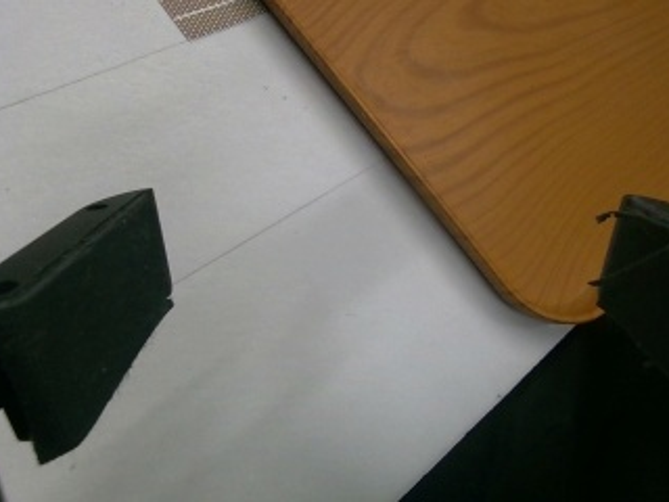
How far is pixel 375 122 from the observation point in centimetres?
19.4

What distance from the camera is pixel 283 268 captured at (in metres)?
0.174

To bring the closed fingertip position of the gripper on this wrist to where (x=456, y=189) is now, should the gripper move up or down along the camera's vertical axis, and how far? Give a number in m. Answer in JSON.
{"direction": "up", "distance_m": 0.023}

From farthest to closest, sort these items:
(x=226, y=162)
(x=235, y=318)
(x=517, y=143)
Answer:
(x=517, y=143), (x=226, y=162), (x=235, y=318)

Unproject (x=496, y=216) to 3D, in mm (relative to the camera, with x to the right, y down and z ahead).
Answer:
(72, -15, 198)

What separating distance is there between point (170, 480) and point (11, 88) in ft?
0.507

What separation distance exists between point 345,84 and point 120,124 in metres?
0.093

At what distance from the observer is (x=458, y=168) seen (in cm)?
20.3

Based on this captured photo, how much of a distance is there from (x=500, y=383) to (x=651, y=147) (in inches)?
6.25

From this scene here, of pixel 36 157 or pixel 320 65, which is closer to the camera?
pixel 36 157

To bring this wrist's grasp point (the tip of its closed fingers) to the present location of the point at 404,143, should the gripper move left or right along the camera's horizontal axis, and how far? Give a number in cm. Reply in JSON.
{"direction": "right", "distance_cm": 2.2}

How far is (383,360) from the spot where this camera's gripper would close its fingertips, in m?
0.078

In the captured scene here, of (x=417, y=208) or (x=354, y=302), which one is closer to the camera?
(x=354, y=302)

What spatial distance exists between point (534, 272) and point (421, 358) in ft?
0.214

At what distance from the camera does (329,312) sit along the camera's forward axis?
172mm

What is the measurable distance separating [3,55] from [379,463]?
209mm

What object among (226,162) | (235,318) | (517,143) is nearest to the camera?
(235,318)

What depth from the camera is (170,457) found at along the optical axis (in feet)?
0.475

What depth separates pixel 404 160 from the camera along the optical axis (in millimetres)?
191

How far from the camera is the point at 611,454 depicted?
175mm

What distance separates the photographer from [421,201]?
198mm

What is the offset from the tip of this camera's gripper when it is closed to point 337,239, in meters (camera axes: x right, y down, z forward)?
(-0.008, 0.000, 0.075)

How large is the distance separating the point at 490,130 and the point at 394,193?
0.061m

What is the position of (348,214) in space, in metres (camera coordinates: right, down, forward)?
(0.006, -0.015, 0.188)

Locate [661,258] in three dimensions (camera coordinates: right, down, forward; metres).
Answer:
(0.053, 0.001, 0.070)

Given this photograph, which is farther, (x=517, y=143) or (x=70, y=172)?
(x=517, y=143)

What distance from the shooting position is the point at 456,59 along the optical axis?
22.4 cm
